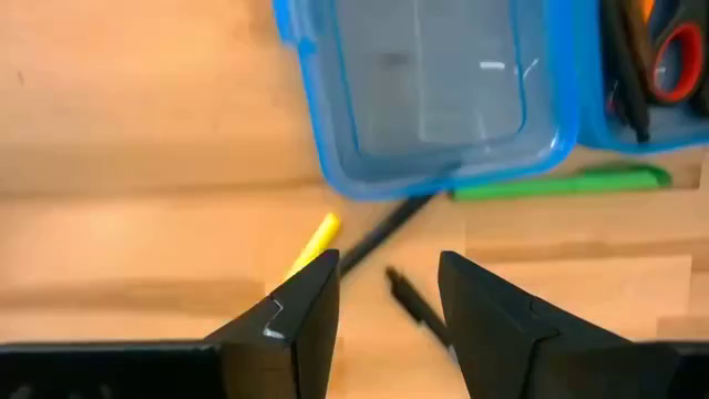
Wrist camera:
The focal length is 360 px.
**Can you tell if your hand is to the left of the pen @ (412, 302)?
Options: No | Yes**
Yes

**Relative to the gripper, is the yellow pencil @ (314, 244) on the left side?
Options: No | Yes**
Yes

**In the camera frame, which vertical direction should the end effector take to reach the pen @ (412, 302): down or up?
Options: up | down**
down

